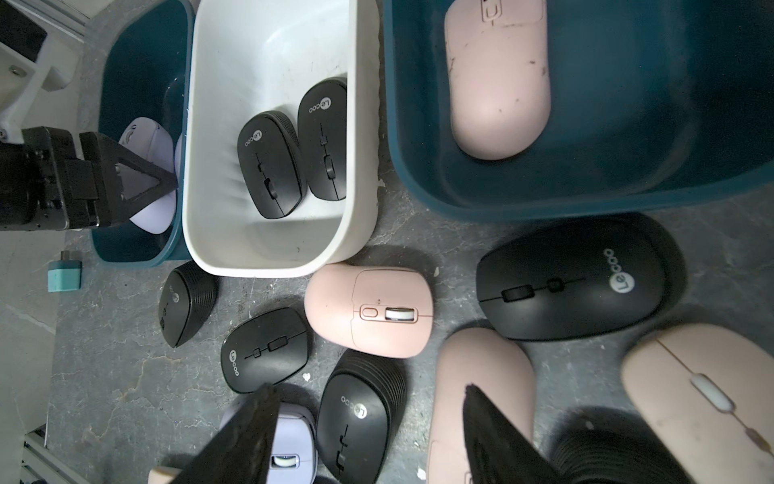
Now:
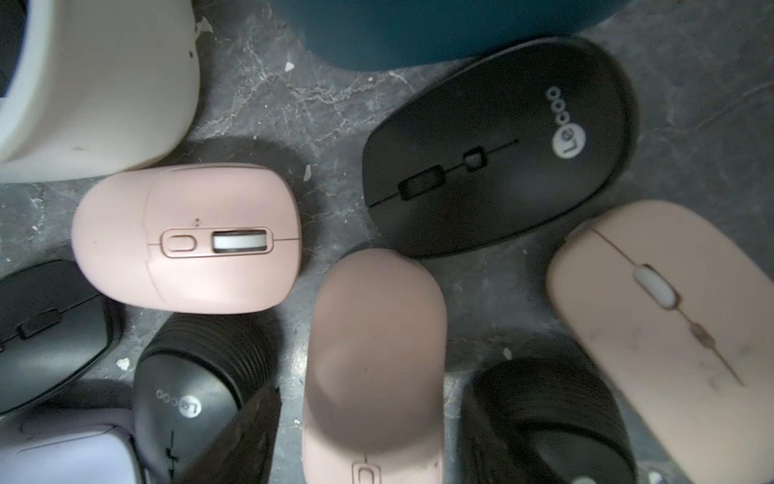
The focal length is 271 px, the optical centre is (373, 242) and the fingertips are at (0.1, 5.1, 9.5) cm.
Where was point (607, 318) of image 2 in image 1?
[671, 411]
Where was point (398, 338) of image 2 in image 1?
[500, 393]
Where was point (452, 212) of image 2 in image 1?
[539, 314]
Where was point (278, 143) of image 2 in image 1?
[418, 251]
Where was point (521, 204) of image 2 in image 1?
[591, 316]
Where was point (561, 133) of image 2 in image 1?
[616, 277]
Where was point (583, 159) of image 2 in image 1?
[634, 294]
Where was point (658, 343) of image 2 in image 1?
[717, 439]
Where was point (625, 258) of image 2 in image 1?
[683, 366]
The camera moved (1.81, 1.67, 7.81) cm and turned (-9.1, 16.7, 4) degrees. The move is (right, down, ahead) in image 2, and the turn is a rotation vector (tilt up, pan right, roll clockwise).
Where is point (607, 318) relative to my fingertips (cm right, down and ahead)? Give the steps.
Match in image 1: (671, 411)
Lens distortion: small
Without the rotation = (671, 411) rotated by (9.1, -16.7, -4) degrees = (530, 315)
Disparity in x = 530 - 607 = -77 px
Pixels from centre = 530 - 373 = 157 px
Depth = (focal length * move right - pixels from centre * move ahead) / disparity = (271 * 1.81 - 157 * 7.81) / (-77) = (490.51 - 1226.17) / (-77) = -735.66 / (-77) = 9.6 cm
Right of the camera ≈ 8.3 cm
Down from the camera ≈ 2.5 cm
From the fingertips = (right, down, depth) - fingertips = (8.3, 2.5, 9.6) - (0.1, 5.1, 9.5) = (8.2, -2.6, 0.1) cm
Would the fingertips close on that exact spot? no
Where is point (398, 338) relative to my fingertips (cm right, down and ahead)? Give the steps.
Match in image 1: (500, 393)
Lens distortion: small
Without the rotation = (500, 393) rotated by (9.1, -16.7, -4) degrees = (415, 326)
Disparity in x = 415 - 398 = 17 px
Pixels from centre = 415 - 373 = 42 px
Depth = (focal length * move right - pixels from centre * move ahead) / disparity = (271 * 1.81 - 42 * 7.81) / 17 = (490.51 - 328.02) / 17 = 162.49 / 17 = 9.6 cm
Right of the camera ≈ 0.9 cm
Down from the camera ≈ 3.2 cm
From the fingertips = (right, down, depth) - fingertips = (0.9, 3.2, 9.6) - (0.1, 5.1, 9.5) = (0.8, -1.9, 0.1) cm
Would the fingertips close on that exact spot? maybe
